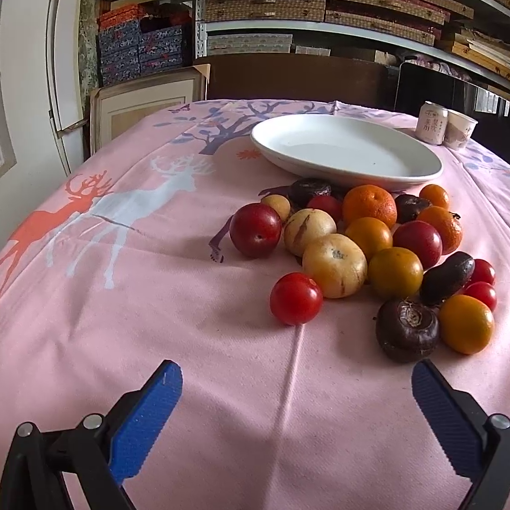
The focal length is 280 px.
After the dark purple fruit located at (406, 329) and the red tomato located at (295, 298) trade places, the dark purple fruit located at (406, 329) ends up on which side of where it started in the image, left or right?
Left.
Coming at the red tomato located at (295, 298) from the side opposite the orange fruit located at (465, 323): is that the left or right in the camera image?
Left.
